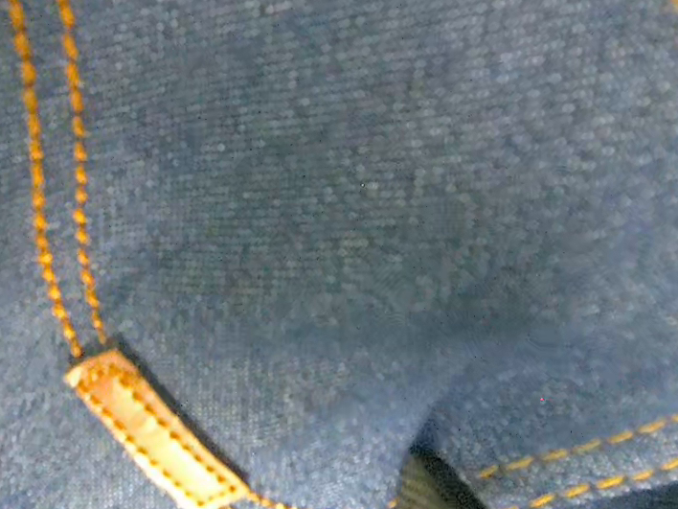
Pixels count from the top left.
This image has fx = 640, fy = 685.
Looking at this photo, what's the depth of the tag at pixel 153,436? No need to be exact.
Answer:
9 centimetres
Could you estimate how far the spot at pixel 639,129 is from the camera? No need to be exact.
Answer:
8 centimetres
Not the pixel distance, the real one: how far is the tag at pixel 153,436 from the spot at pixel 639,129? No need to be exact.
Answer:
7 centimetres
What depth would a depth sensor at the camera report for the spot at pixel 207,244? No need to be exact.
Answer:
8 centimetres
